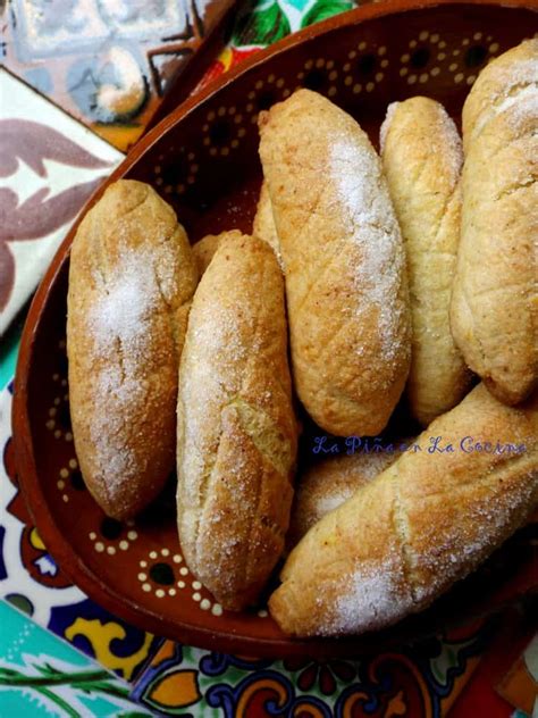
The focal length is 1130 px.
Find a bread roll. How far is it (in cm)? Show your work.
Pixel: (235, 423)
Edge pixels: (232, 607), (242, 235)
Apparent size = √((242 - 232)² + (607 - 235)²) = 372 px
True size ≈ 12.5 cm
Distance = focal length · true size / apparent size = 1130 · 12.5 / 372 = 38.0 cm
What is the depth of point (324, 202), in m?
0.381
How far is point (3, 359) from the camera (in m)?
0.469
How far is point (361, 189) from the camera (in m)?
0.380
